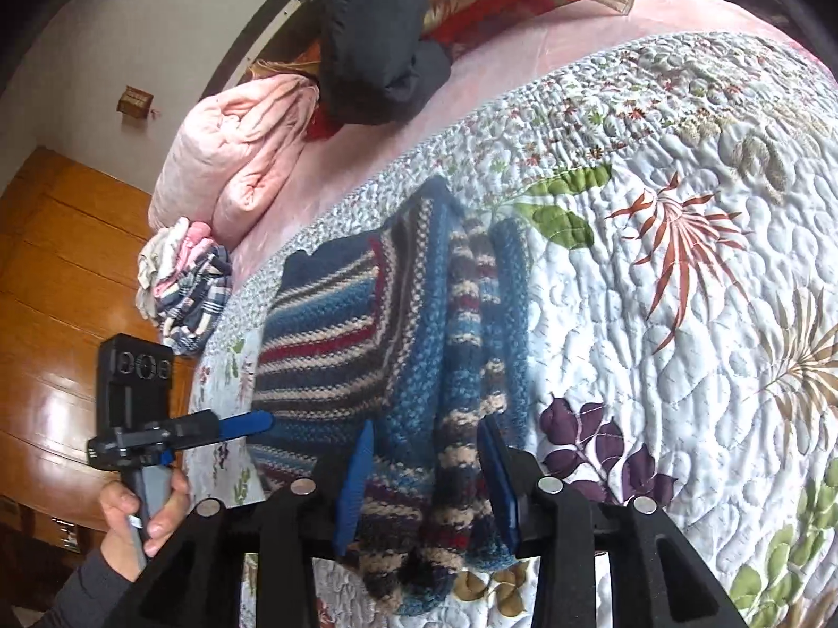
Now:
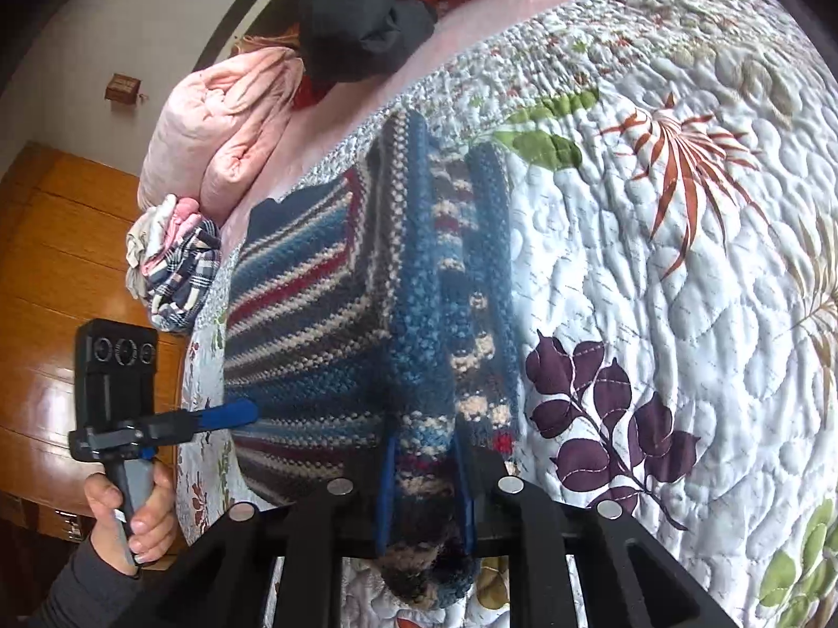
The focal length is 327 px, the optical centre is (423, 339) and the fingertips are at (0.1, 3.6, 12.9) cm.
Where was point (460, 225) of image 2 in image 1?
[483, 301]
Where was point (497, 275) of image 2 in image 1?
[515, 344]
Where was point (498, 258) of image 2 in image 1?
[517, 329]
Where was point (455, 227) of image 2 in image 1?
[475, 305]
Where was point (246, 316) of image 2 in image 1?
[275, 360]
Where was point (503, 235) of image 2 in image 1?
[522, 308]
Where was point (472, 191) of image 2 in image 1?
[496, 266]
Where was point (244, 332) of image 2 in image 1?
[272, 372]
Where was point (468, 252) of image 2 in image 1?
[489, 323]
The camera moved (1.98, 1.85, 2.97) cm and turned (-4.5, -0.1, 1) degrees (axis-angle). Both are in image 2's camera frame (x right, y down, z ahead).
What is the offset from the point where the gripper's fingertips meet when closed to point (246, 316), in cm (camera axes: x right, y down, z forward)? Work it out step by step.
Same point in image 1: (275, 360)
Lens distortion: too large to triangulate
Estimated depth ≈ 23.1 cm
Right of the camera ≈ -14.0 cm
Down from the camera ≈ -1.8 cm
From the fingertips = (right, down, depth) − fingertips = (-14.0, -1.8, 23.1) − (0.1, 3.6, 12.9) = (-14.1, -5.4, 10.2) cm
Would the fingertips close on that exact spot? no
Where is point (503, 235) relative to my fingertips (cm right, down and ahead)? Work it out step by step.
Same point in image 1: (522, 308)
Lens distortion: too large to triangulate
Estimated depth ≈ 15.0 cm
Right of the camera ≈ 3.9 cm
Down from the camera ≈ -5.1 cm
From the fingertips = (right, down, depth) − fingertips = (3.9, -5.1, 15.0) − (0.1, 3.6, 12.9) = (3.8, -8.7, 2.1) cm
Would the fingertips close on that exact spot? no
